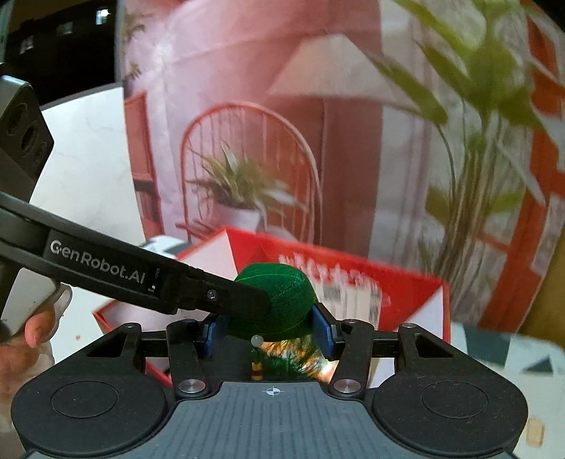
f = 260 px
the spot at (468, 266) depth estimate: 39.3 cm
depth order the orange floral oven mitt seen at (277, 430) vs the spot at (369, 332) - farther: Orange floral oven mitt not visible
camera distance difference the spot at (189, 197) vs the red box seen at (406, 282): 46.3 cm
